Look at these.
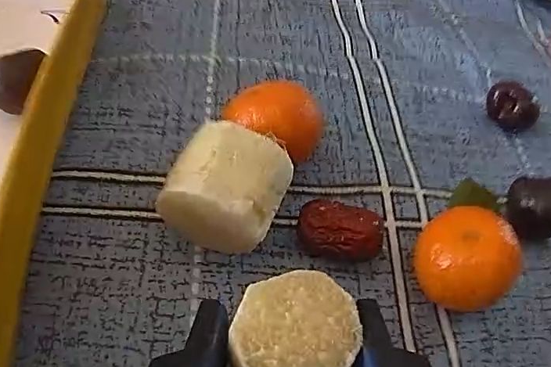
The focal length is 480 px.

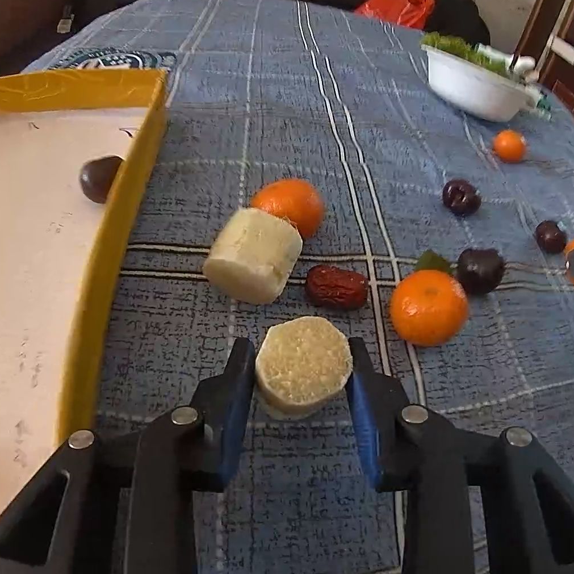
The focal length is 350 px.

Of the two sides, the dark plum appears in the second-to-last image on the left.
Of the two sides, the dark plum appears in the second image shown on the left.
